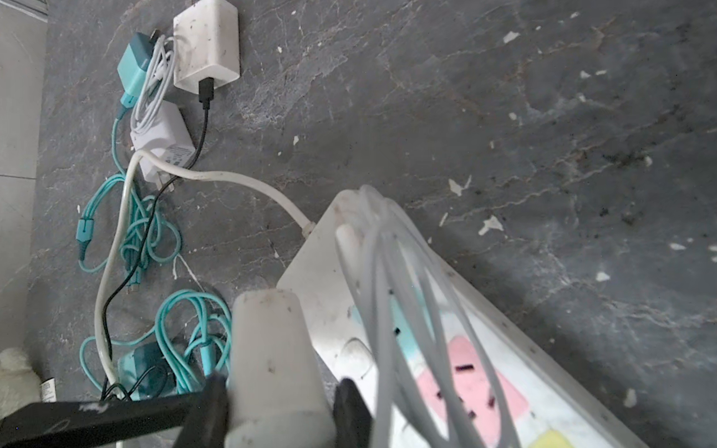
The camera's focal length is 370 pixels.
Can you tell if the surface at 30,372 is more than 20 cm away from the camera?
yes

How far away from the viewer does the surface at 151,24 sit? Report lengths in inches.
13.4

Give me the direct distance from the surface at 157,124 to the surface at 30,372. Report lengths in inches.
14.7

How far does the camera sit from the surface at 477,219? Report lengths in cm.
20.7

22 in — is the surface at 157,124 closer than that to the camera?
yes

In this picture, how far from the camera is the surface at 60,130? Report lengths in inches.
17.0

